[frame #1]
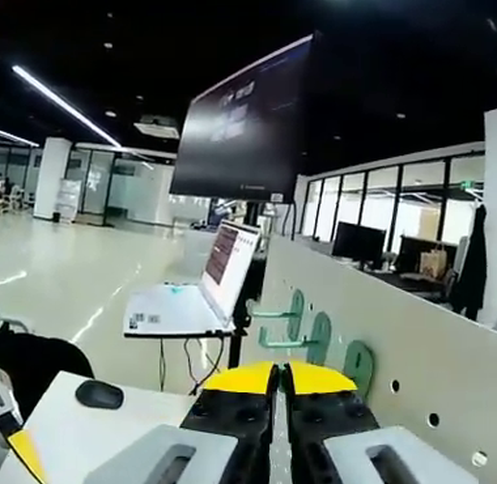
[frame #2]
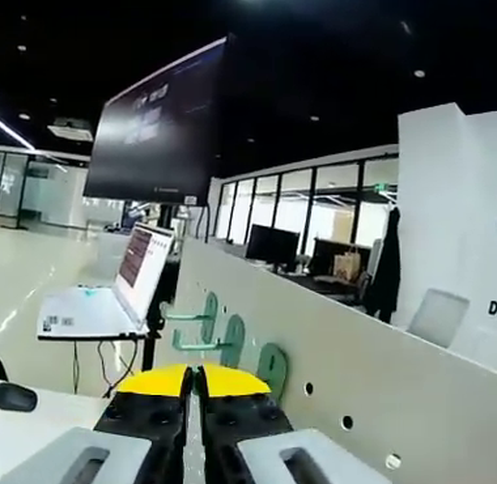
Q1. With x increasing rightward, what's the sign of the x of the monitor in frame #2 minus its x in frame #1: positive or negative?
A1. negative

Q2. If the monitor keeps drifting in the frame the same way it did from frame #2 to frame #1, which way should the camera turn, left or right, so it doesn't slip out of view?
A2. right

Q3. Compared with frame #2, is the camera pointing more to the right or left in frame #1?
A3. left

